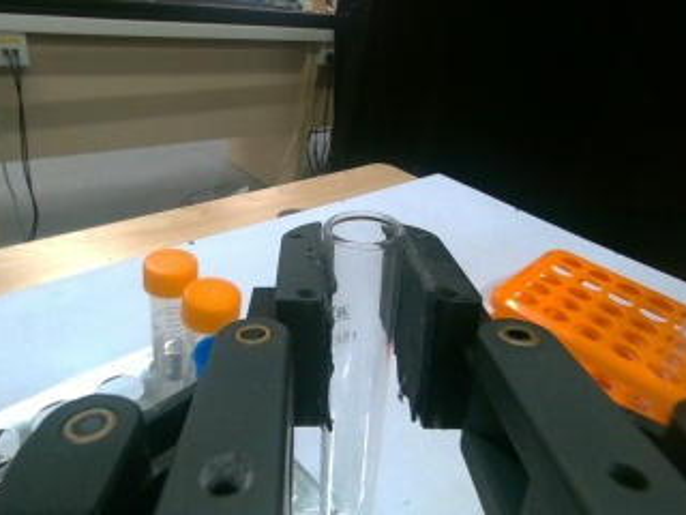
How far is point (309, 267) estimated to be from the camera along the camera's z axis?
93 mm

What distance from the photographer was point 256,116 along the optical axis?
70.09 inches

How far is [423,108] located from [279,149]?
77.8 cm

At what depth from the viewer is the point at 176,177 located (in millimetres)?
2118

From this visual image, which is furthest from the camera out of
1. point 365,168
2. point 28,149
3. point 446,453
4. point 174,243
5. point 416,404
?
point 28,149

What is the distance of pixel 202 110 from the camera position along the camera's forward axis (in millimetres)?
1617

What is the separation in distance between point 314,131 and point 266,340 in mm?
1920

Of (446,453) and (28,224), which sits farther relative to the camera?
(28,224)

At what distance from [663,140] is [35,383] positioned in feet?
3.765

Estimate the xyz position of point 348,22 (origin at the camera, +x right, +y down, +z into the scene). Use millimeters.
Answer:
(15, -726, 1439)

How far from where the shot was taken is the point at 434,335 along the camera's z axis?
0.084 metres

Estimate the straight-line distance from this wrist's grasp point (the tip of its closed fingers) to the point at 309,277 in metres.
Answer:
0.025

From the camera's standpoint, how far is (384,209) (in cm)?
55.0

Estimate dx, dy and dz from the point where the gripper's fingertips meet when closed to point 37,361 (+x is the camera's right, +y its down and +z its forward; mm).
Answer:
(-193, 63, 165)

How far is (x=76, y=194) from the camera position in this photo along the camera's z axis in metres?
1.837

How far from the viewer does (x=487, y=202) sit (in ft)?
2.007

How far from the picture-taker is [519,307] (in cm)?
33.4

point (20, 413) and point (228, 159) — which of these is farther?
point (228, 159)

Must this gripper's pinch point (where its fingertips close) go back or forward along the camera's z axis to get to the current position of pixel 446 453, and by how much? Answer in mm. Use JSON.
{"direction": "forward", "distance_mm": 165}

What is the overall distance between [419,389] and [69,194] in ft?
6.887

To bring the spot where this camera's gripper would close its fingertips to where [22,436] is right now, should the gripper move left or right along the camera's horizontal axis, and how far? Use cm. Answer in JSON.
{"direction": "left", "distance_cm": 11.8}

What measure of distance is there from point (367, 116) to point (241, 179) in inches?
35.38

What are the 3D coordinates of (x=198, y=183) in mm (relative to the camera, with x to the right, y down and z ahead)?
(-665, -339, 2091)

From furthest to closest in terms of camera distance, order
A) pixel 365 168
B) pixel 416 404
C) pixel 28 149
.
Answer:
pixel 28 149
pixel 365 168
pixel 416 404

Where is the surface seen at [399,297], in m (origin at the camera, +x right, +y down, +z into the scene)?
(0.012, 0.008, 0.099)

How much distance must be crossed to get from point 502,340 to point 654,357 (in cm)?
29.4

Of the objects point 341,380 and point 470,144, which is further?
point 470,144
